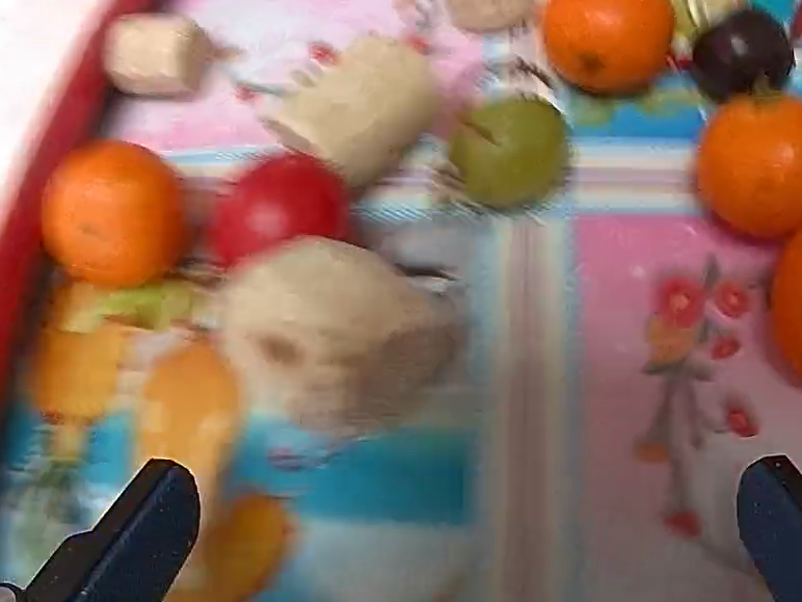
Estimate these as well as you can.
After the wrist spins the camera half a turn around its viewing axis, where would the red tomato at 288,198 be relative to the green fruit at 507,150: left or right?

Right.

In a copy of this image mirrored top-to-bottom, is the green fruit at 507,150 to the left or right of the red tomato at 288,198?

Right.

